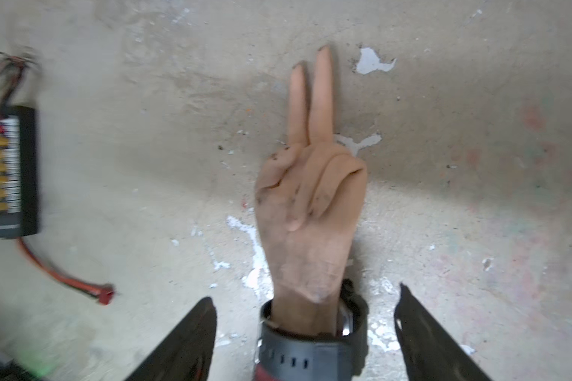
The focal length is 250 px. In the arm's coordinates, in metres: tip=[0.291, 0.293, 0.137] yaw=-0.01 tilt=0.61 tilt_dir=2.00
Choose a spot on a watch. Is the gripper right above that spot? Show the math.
Watch: pixel (318, 362)
Where the gripper would land: (337, 261)
Gap right in the image ≈ -0.008 m
Gap up in the image ≈ -0.045 m
Image right, in the arm's axes = (cos(yaw), sin(yaw)) = (cos(-0.01), sin(-0.01)) = (1.000, -0.010)
Image up, in the arm's axes = (-sin(yaw), cos(yaw)) = (0.010, 1.000)
Move = gap right · image right + gap up · image up = -0.008 · (1.000, -0.010) + (-0.045) · (0.010, 1.000) = (-0.008, -0.045) m
New position = tip + move = (0.291, 0.293) + (-0.008, -0.045) = (0.283, 0.248) m
Length of the move = √((-0.008)² + (-0.045)²) = 0.046 m
Lined up (within 0.02 m)? 0.046 ≥ 0.02, so no
